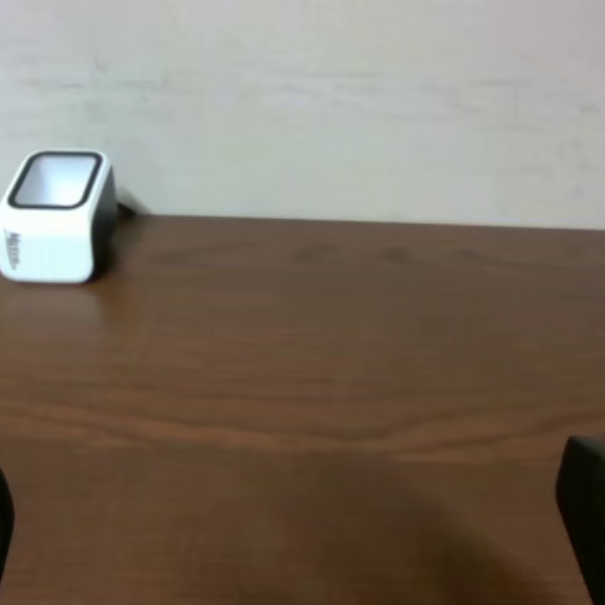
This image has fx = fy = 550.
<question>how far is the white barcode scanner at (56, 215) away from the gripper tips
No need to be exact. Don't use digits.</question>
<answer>forty-two centimetres</answer>
